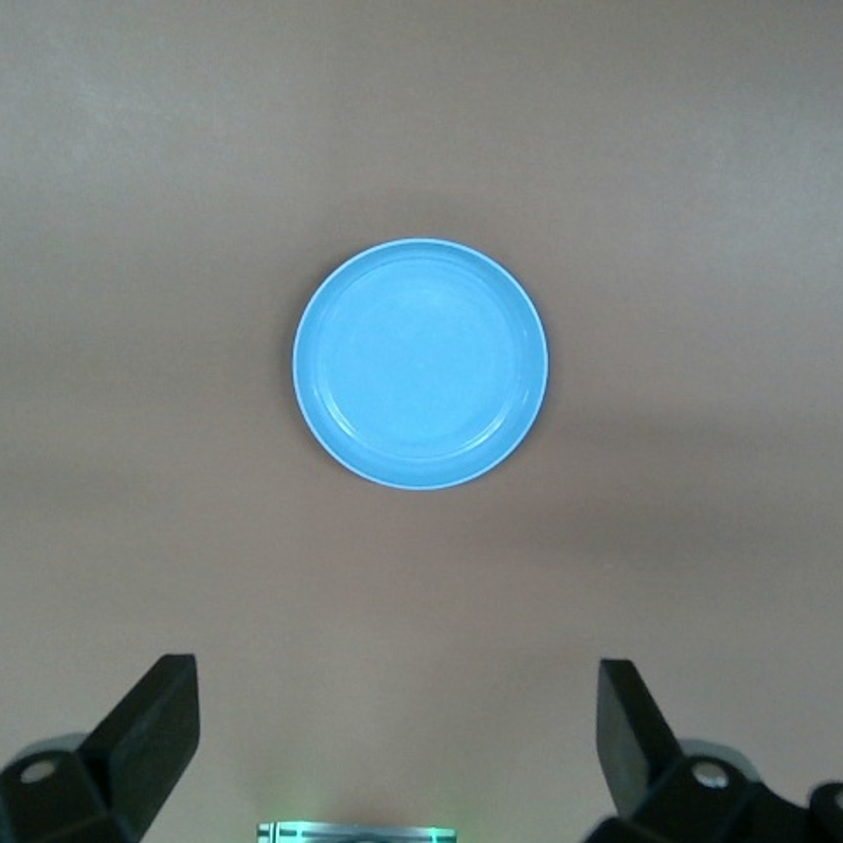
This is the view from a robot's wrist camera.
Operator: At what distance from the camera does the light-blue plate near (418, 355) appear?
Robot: 0.543 metres
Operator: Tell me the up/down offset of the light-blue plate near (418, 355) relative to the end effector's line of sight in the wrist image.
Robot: Up by 0.070 metres
